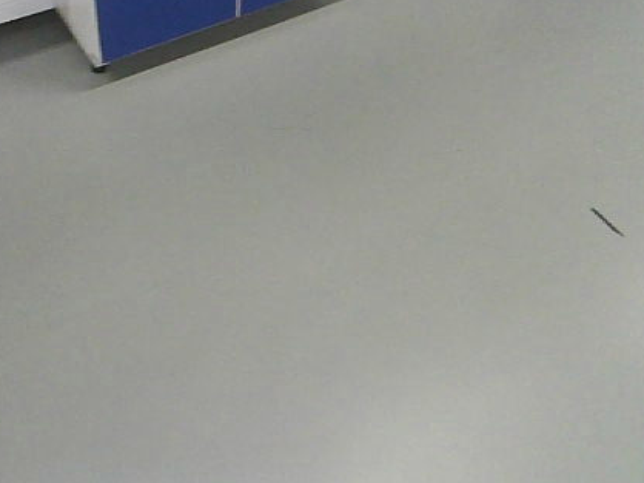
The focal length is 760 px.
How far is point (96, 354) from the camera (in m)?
1.449
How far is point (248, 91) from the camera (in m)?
1.934
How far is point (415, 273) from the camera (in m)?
1.559
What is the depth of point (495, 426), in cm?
136.4
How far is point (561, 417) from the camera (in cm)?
136.1
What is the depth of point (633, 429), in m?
1.341
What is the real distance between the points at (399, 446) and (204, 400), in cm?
35.7
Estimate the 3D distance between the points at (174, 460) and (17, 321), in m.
0.429
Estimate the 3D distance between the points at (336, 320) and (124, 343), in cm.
42.1
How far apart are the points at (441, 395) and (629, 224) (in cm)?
62.1
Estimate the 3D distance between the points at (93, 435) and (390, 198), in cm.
82.2
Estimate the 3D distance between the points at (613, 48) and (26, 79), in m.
1.549
